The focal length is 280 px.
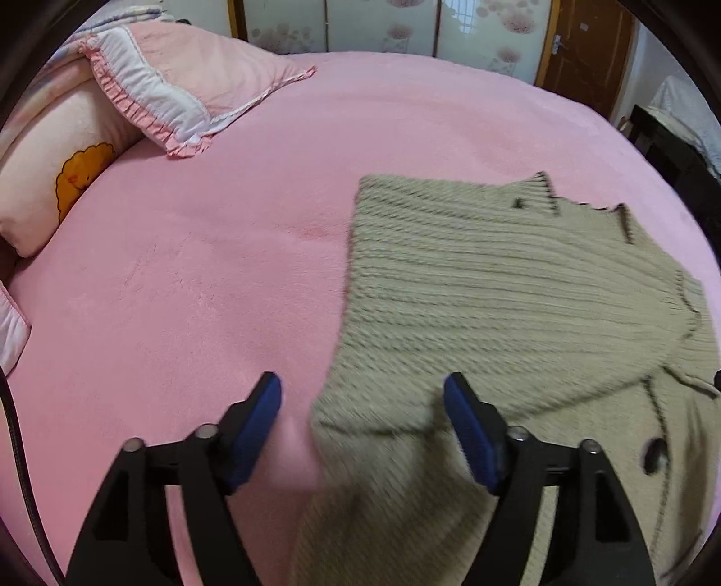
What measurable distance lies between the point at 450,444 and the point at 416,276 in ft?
0.295

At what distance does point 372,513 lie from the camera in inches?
3.70

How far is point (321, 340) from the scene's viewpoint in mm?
140

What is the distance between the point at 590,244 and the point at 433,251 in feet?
0.459

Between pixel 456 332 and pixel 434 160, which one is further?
pixel 434 160

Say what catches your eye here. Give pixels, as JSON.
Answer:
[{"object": "dark button", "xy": [653, 453]}]

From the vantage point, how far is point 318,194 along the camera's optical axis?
0.195 metres

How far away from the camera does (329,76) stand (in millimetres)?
457

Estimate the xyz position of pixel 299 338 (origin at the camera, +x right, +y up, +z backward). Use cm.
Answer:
(-3.2, -1.7, -14.1)

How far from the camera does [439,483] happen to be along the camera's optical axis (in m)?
0.099

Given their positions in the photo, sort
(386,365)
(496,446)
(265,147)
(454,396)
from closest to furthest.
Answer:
(496,446), (454,396), (386,365), (265,147)

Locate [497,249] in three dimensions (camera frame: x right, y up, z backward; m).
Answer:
(0.088, 0.036, -0.158)

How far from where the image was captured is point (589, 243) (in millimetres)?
159

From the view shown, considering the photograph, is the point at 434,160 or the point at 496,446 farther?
the point at 434,160

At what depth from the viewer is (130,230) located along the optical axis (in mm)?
198

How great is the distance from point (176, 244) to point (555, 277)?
278 millimetres

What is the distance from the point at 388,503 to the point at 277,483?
0.165ft

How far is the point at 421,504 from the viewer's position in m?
0.095
